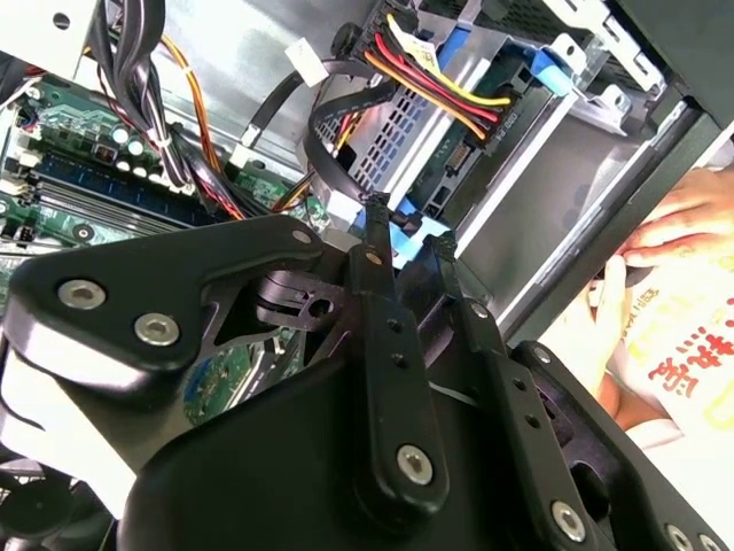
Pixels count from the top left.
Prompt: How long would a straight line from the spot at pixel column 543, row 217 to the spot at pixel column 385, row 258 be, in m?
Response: Roughly 0.157 metres.

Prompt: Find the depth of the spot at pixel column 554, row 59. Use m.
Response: Roughly 0.168 metres.

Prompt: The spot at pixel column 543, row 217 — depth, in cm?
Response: Roughly 24.7 centimetres.

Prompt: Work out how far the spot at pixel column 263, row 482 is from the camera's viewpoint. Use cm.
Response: Roughly 6.1 centimetres.

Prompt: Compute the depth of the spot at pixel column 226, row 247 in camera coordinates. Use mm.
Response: Roughly 91 millimetres.

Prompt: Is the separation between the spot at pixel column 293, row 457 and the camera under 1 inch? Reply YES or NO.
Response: NO.

